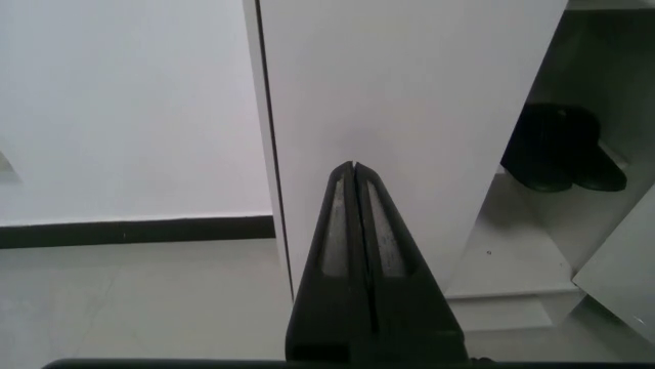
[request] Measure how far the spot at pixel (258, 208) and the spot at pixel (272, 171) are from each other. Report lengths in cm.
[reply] ~42.3 centimeters
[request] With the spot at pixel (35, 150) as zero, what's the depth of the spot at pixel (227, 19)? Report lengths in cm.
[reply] Depth difference is -12.7 centimeters.
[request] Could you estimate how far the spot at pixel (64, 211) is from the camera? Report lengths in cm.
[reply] 71.3 centimeters or so.
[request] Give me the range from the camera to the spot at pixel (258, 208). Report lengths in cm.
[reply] Maybe 73.2 centimeters.
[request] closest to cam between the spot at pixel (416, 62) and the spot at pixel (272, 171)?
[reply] That would be the spot at pixel (416, 62).
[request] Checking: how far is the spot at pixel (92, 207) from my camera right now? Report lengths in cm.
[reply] It's about 71.0 centimeters away.
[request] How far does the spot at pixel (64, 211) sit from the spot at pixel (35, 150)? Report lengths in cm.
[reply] About 15.6 centimeters.
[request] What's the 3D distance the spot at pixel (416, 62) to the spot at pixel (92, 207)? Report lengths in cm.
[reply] It comes to 73.2 centimeters.
